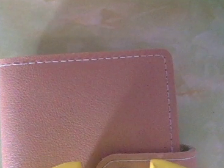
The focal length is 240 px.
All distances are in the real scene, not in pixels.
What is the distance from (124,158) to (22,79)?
1.95 inches

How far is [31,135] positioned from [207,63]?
3.49 inches

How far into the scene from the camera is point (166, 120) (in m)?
0.095

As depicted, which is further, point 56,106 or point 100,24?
point 100,24

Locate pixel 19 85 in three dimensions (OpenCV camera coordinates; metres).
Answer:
(-0.036, 0.001, 0.093)

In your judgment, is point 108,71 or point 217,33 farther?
point 217,33

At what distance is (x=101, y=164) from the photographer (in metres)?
0.090

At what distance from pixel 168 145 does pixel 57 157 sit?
0.044m

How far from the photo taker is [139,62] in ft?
0.314

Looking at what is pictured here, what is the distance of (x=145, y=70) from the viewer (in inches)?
3.76

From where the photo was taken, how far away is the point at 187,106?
0.118 meters

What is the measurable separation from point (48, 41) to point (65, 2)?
21 mm

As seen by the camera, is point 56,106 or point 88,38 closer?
point 56,106

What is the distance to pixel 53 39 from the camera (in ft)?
0.370

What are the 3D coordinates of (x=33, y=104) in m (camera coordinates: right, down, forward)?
(-0.031, 0.008, 0.093)

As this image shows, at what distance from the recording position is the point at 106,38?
115 millimetres

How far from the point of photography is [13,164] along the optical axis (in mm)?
93

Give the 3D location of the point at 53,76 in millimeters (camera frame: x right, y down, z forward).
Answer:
(-23, -3, 93)

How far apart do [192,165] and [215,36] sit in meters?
0.064

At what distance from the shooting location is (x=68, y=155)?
93 mm
